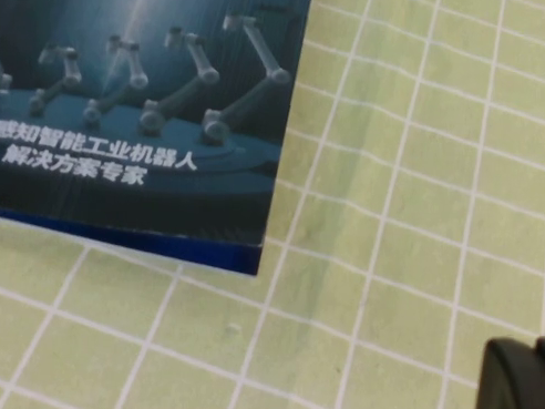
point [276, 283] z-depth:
0.358 m
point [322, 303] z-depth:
0.357 m
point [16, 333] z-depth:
0.316 m
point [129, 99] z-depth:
0.400 m
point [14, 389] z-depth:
0.303 m
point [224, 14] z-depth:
0.455 m
